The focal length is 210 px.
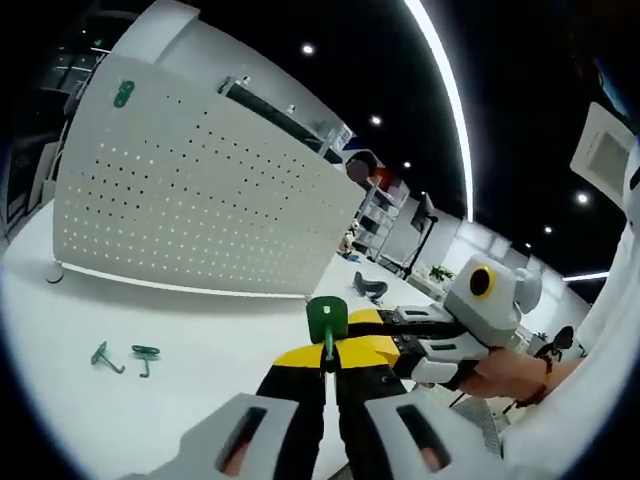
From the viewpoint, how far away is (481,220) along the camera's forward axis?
4.611m

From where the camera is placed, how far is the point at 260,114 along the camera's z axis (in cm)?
235.6

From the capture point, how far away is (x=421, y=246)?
2058 mm

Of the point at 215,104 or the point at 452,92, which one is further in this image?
the point at 452,92

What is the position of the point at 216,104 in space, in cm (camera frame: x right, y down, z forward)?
(-17.6, -22.7, 25.1)

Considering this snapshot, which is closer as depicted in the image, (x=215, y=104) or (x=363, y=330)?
(x=363, y=330)

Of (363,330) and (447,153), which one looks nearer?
(363,330)

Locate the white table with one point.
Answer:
[190, 350]

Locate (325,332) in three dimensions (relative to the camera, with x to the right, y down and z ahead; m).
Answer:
(0.000, 0.053, 0.121)

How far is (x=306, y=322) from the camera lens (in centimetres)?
50.6

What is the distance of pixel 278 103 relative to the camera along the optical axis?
8.057 feet

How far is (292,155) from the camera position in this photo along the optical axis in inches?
15.51

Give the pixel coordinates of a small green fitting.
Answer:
[123, 94]

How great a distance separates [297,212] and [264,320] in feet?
0.828

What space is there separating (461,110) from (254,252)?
2.246 m

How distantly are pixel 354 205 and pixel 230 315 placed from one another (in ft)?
1.410

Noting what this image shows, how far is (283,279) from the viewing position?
1.781ft

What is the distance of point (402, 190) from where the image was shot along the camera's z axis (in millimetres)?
4870

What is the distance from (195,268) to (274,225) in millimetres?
193
